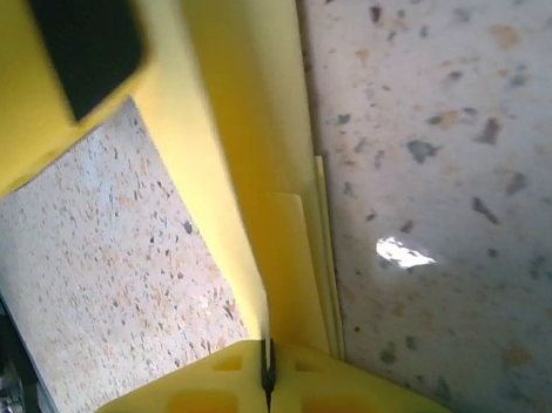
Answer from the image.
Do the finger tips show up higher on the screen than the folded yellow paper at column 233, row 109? no
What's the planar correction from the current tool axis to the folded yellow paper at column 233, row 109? left by 0.7cm / up by 4.8cm
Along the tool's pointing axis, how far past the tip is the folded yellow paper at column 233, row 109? 1.7cm
